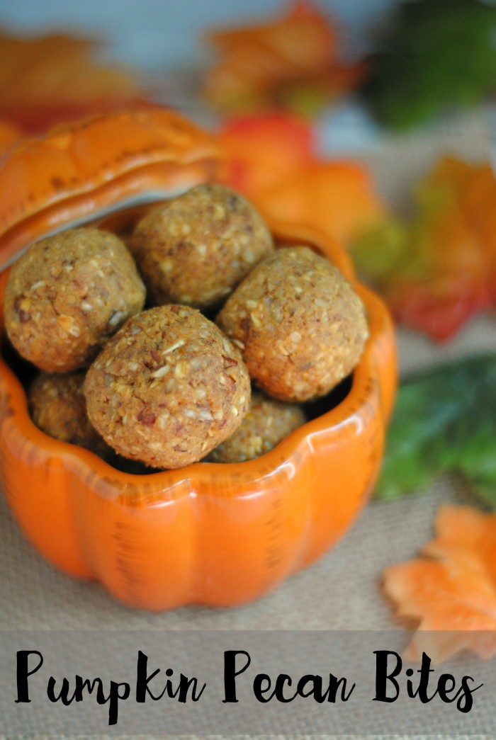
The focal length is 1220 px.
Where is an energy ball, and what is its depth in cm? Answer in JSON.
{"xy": [167, 387], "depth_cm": 24.4}
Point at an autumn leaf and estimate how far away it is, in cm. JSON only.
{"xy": [297, 176], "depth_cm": 39.6}
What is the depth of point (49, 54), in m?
0.461
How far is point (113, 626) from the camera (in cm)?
28.2
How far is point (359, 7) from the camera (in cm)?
51.2
